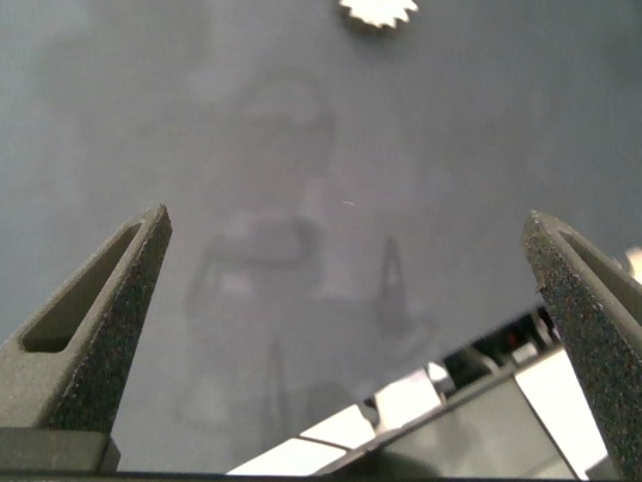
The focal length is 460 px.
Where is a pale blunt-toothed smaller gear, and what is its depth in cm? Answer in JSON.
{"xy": [381, 10], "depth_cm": 25.4}
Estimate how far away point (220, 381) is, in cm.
27.6
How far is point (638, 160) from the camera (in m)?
0.302
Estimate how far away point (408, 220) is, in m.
0.286
